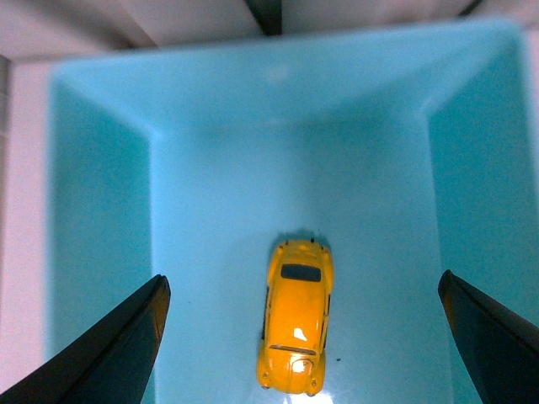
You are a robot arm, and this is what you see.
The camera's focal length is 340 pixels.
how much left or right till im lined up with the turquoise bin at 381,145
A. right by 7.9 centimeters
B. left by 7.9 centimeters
A

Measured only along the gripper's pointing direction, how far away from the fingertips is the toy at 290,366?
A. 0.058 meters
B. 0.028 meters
A

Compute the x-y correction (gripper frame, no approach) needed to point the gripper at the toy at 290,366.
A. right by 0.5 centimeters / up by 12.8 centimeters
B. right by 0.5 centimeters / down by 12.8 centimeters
B

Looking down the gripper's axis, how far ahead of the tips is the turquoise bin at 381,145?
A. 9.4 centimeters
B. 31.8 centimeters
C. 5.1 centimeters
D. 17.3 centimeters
D

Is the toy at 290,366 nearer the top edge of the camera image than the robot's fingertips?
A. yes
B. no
B

